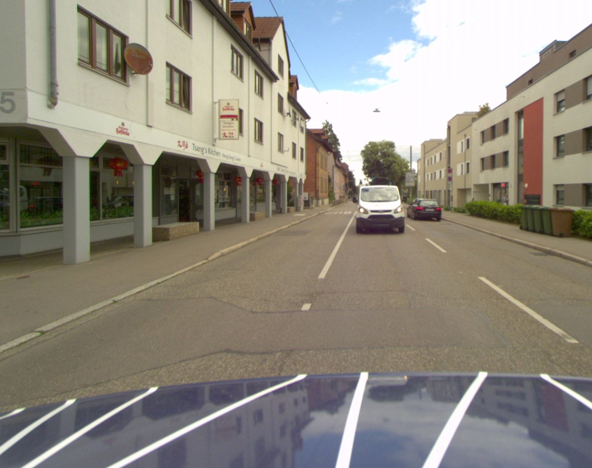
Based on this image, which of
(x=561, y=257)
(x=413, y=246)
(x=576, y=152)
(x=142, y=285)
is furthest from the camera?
(x=576, y=152)

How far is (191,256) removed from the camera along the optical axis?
1052 cm

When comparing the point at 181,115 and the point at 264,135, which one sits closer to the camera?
the point at 181,115

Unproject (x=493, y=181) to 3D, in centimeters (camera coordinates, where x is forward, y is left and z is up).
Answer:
(2974, -1861, 487)

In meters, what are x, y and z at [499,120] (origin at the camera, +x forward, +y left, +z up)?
(27.67, -18.24, 10.09)

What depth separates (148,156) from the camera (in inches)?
444

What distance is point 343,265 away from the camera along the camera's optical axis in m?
8.52

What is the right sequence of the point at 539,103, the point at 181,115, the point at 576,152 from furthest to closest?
the point at 539,103 → the point at 576,152 → the point at 181,115

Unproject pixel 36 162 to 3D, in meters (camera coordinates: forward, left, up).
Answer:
(16.30, 10.13, 3.00)

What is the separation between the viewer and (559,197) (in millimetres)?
19338

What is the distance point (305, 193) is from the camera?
39426mm

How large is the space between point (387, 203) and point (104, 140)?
9.63 meters

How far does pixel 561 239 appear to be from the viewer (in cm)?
1069

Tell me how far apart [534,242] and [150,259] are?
11.9 meters

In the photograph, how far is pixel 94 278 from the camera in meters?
8.41

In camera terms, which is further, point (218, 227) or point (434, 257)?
point (218, 227)

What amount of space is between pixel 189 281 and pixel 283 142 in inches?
779

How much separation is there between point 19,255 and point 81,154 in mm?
3623

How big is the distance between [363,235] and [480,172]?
25969mm

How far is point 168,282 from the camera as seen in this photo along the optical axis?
311 inches

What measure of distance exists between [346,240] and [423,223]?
26.3 feet

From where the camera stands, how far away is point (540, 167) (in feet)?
68.7

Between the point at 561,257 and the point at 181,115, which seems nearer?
the point at 561,257
